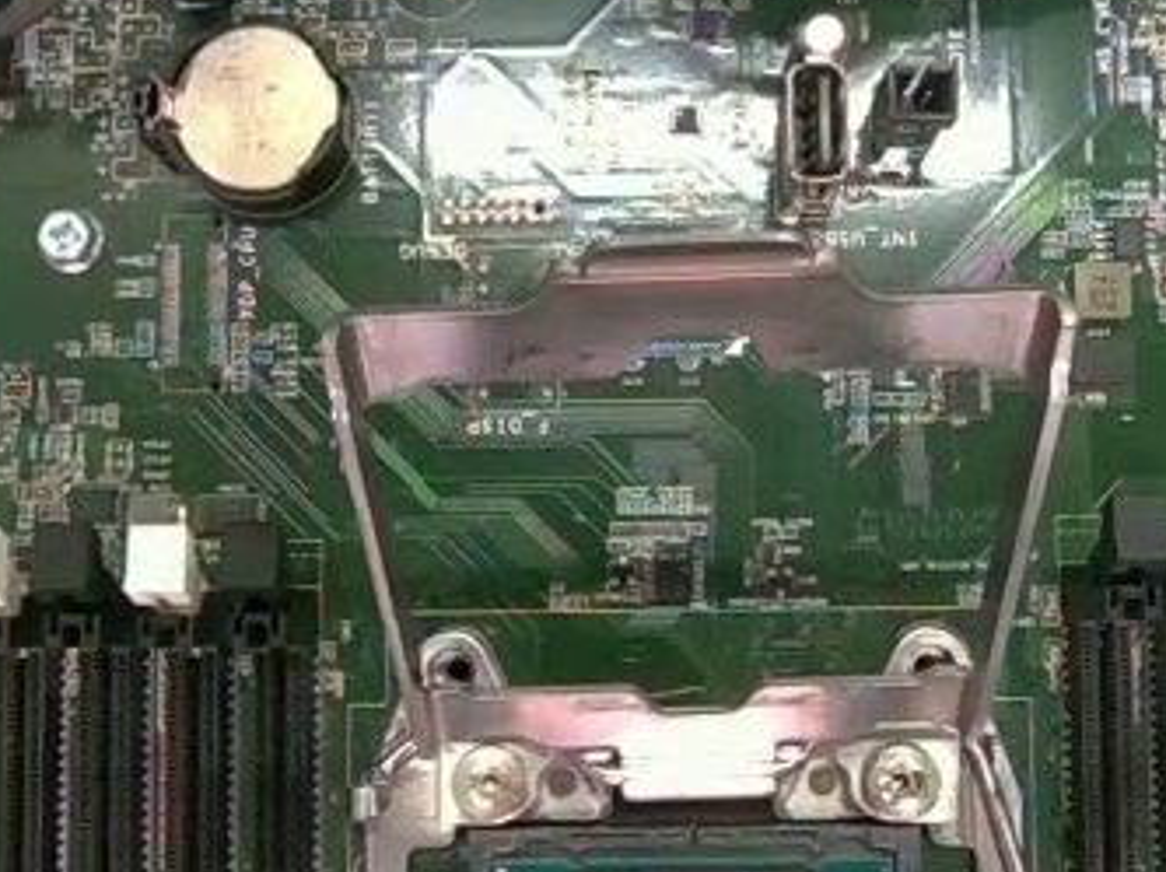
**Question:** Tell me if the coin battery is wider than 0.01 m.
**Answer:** Yes

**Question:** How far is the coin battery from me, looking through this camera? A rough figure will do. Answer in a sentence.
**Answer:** The depth is 0.16 m.

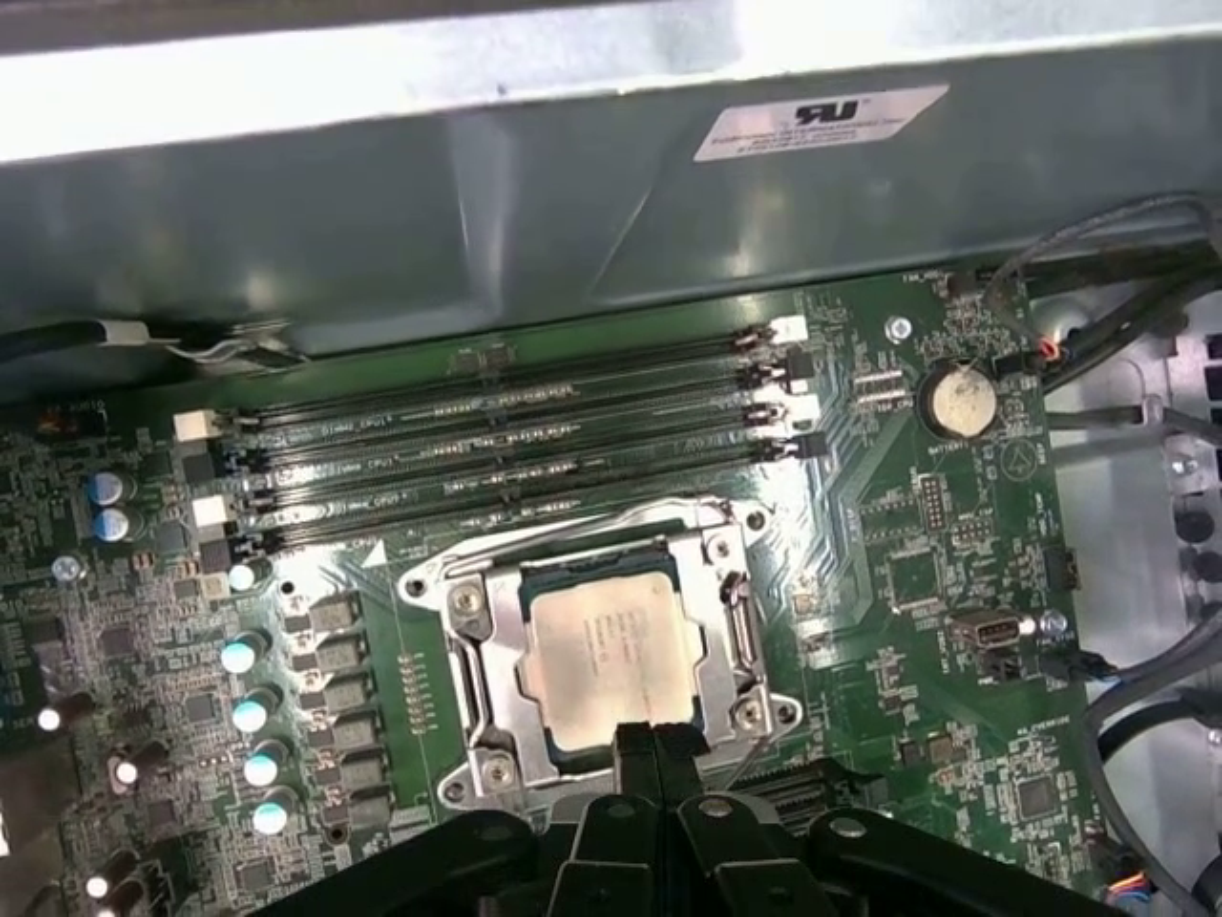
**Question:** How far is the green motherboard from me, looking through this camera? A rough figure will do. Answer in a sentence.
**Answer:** The depth is 0.22 m.

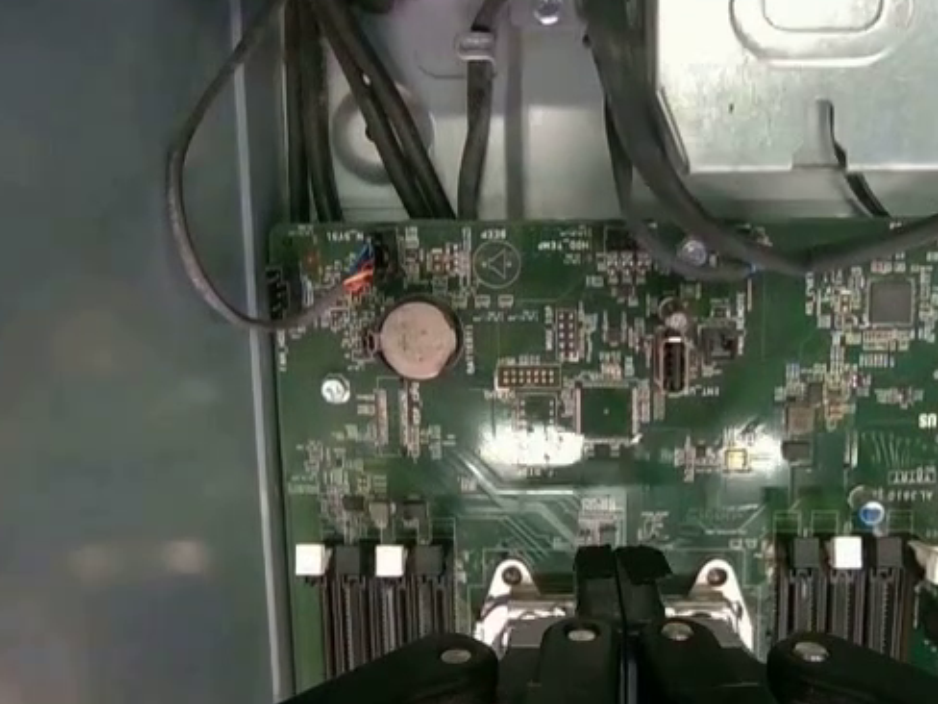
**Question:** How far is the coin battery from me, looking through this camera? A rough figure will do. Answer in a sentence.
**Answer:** The depth is 0.20 m.

